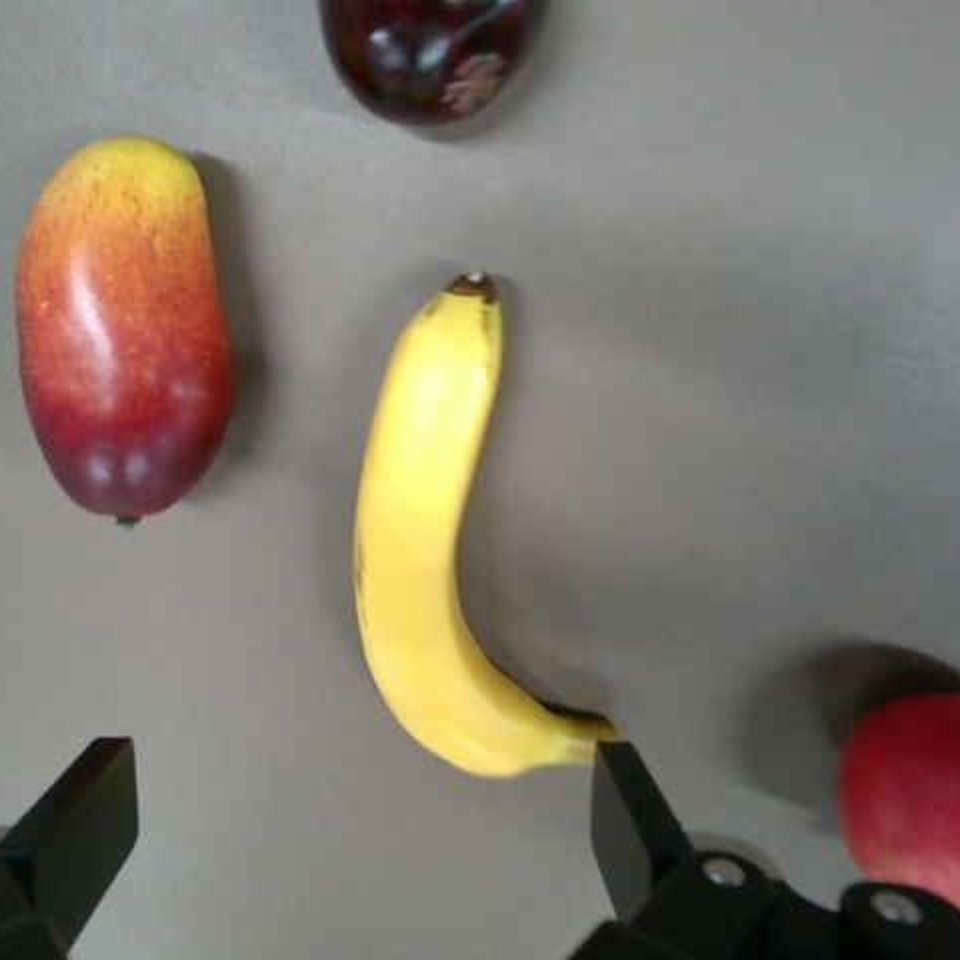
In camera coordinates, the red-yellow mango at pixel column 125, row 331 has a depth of 9.0 inches.
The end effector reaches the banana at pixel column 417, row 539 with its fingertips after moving 0.5 inches to the right, 1.5 inches up and 3.7 inches forward.
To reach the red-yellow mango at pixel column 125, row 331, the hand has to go left.
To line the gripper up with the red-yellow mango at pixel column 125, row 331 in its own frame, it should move 2.9 inches to the left and 4.0 inches up.
